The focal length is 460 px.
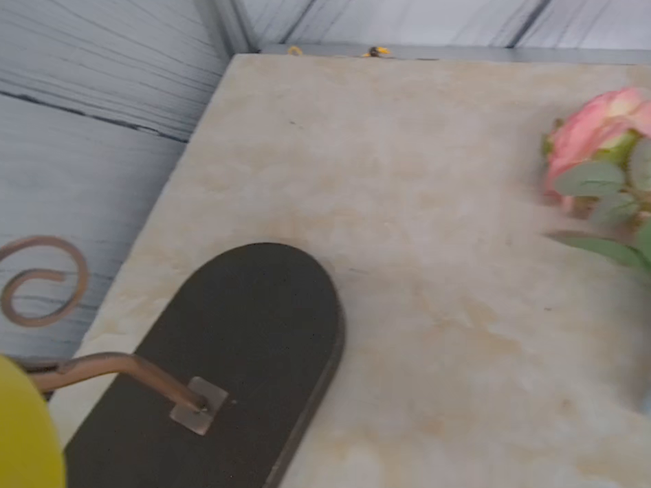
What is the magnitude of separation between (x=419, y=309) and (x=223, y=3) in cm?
34.4

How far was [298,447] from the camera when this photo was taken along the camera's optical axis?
25.3cm

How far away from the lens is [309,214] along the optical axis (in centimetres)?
33.9

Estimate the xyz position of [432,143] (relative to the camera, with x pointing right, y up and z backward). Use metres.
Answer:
(0.084, 0.072, -0.352)

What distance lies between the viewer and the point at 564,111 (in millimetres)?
343

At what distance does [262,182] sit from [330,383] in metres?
0.16

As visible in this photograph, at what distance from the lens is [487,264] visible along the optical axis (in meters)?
0.29

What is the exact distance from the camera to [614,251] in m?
0.26

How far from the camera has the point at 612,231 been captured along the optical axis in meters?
0.28

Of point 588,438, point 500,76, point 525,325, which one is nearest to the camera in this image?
point 588,438

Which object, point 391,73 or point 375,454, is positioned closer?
point 375,454

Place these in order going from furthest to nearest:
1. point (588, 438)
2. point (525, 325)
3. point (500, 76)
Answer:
point (500, 76) > point (525, 325) > point (588, 438)

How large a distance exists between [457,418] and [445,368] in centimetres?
2.7

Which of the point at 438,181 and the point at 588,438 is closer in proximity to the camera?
the point at 588,438

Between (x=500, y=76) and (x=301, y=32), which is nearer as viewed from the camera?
(x=500, y=76)

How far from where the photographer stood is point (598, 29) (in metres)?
0.39

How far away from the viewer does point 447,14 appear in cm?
40.8

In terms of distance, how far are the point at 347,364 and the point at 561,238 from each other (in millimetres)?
153

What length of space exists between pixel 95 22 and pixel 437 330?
12.89 inches

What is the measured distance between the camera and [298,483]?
0.24 meters

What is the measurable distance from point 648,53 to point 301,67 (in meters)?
0.31

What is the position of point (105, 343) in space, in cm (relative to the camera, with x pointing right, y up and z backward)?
(-14.2, -6.1, -31.5)

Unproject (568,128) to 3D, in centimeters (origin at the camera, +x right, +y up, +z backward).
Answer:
(15.8, 7.0, -28.6)
